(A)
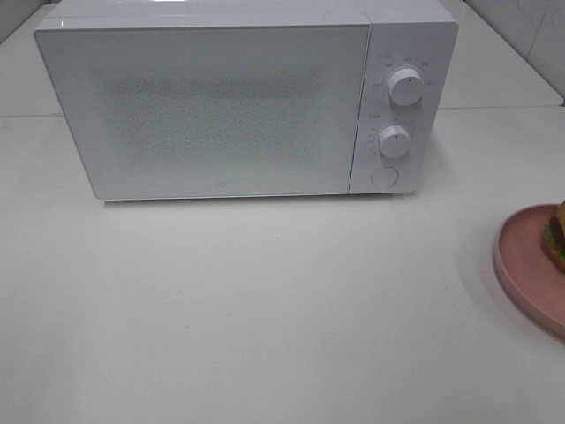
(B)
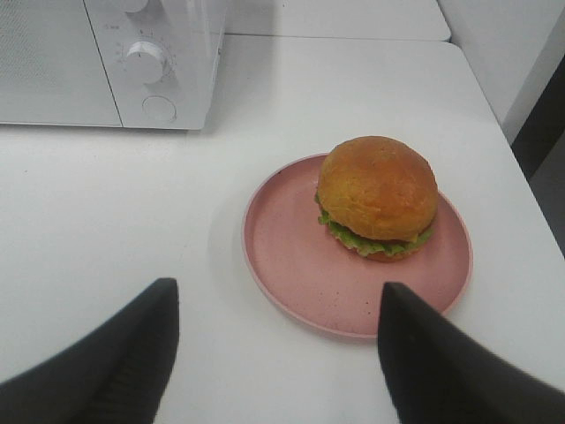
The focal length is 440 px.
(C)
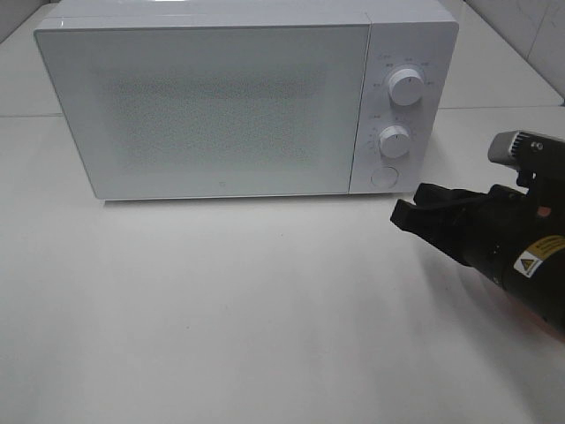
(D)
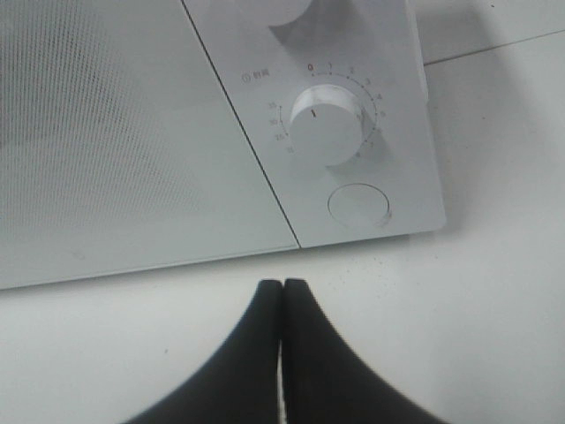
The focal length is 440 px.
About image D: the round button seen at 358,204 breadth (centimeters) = 3.5
